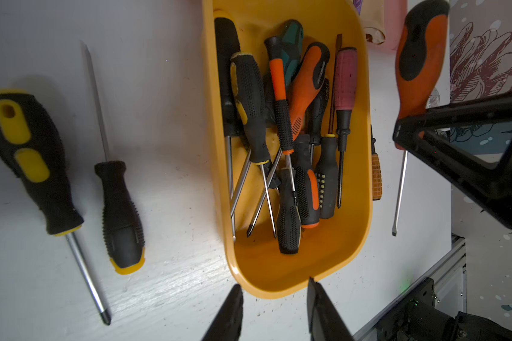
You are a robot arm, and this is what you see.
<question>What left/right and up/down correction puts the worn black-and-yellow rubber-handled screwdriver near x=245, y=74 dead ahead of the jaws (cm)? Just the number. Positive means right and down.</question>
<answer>-2.3, -8.4</answer>
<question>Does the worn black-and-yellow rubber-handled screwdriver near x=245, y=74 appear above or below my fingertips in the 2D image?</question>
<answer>above</answer>
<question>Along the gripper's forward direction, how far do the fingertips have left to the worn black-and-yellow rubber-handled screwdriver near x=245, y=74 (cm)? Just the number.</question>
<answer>10.8</answer>
